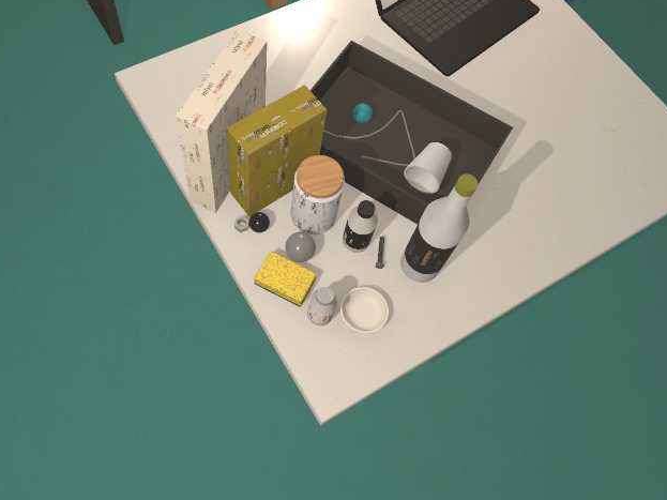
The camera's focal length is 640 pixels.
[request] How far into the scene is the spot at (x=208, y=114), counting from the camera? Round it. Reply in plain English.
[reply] Depth: 1.0 m.
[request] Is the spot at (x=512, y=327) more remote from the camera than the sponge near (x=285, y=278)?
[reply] yes
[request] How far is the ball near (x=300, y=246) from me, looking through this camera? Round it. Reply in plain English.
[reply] That's 1.2 m.
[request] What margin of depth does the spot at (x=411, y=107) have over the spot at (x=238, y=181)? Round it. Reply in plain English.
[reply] Depth difference is 0.2 m.
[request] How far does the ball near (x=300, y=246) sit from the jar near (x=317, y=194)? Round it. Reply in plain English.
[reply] Roughly 0.1 m.
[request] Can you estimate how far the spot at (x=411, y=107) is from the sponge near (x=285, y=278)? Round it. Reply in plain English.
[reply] Around 0.5 m.
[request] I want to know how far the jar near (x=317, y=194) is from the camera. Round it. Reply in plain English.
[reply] Around 1.1 m.
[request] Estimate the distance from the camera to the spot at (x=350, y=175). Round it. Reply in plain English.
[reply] Close to 1.3 m.
